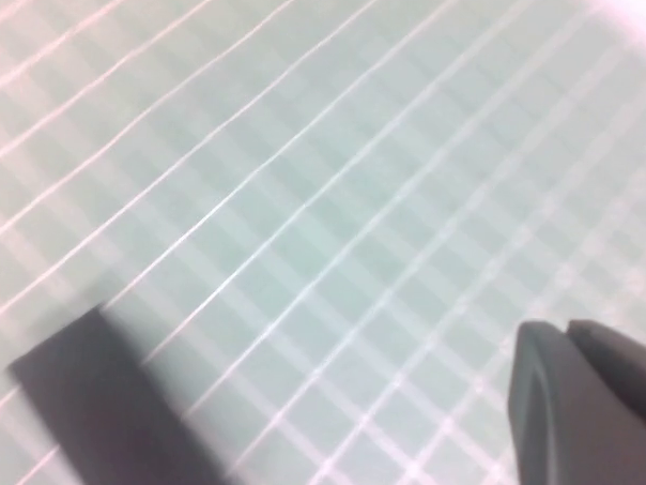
<question>How far is the case located at (98,412) from where the picture was taken (cm)?</question>
<answer>41 cm.</answer>
<question>What's the distance from my viewpoint to the point at (204,215) (cm)?</question>
<answer>49 cm.</answer>
<question>I'm trying to figure out how much farther back the point at (72,127) is than the point at (37,433). Any idea (cm)?</question>
<answer>8 cm.</answer>
<question>Figure out whether the point at (482,417) or the point at (406,1) is nearer the camera.</question>
<answer>The point at (482,417).</answer>
<question>Tell me how far into the scene the point at (191,140) sits, measured from the camera. In cm, please.</question>
<answer>51 cm.</answer>
<question>Using depth, how far is the point at (482,417) from the case located at (98,412) (cm)?</question>
<answer>27 cm.</answer>
